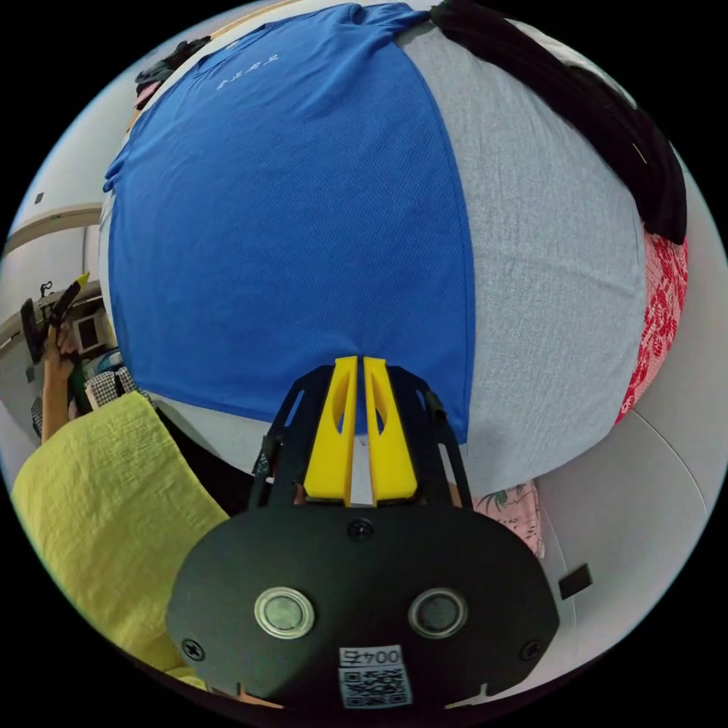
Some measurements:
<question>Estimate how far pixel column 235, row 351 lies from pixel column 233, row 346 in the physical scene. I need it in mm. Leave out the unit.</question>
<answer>6</answer>
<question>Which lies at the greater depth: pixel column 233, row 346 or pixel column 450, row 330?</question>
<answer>pixel column 233, row 346</answer>
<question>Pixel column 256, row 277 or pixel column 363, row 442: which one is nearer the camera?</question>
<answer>pixel column 256, row 277</answer>
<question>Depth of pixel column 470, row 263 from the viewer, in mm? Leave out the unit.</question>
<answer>132</answer>
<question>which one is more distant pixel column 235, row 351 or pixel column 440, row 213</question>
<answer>pixel column 235, row 351</answer>
